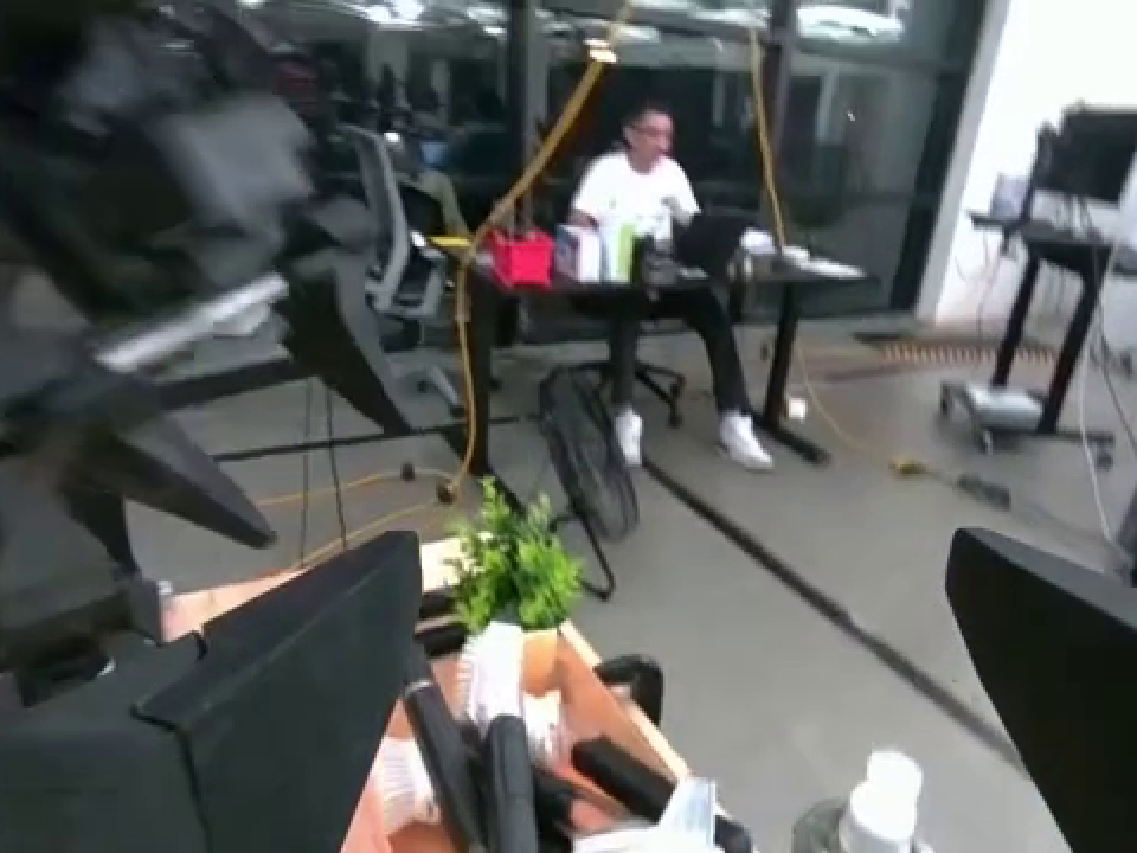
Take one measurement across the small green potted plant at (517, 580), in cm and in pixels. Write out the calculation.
Actual size ≈ 10.5 cm
Edge pixels: (457, 556), (573, 603)
Size in the image = √((573 − 457)² + (603 − 556)²) = 125 px
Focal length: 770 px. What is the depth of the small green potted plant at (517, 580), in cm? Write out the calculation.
Distance from the camera = focal length × actual size / size in the image = 770 × 10.5 / 125 = 64.7 cm
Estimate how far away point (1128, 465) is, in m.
3.351
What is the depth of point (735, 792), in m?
1.653
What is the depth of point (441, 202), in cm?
316.6
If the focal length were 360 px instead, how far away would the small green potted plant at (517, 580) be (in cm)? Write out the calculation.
Distance from the camera = focal length × actual size / size in the image = 360 × 10.5 / 125 = 30.2 cm
